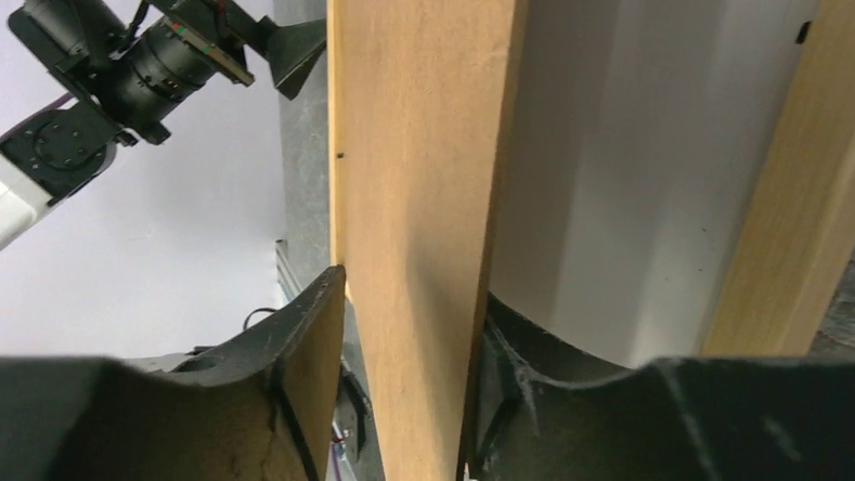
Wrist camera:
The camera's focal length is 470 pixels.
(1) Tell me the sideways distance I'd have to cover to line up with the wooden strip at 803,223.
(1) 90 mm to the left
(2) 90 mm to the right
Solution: 2
